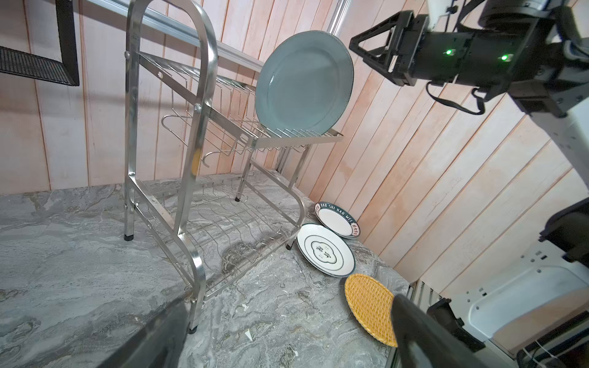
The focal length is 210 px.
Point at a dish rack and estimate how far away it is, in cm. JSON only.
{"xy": [209, 221], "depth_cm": 56.0}
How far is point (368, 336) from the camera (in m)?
0.47
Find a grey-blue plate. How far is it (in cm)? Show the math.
Position in the image: (305, 81)
Edge pixels: (257, 82), (352, 82)
Size in the image = 352 - 257 = 95 px
True size: about 21.0 cm
Depth = focal length * true size / size in the image = 210 * 21.0 / 95 = 46.4 cm
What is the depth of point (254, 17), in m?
0.60
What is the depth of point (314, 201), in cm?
97.7
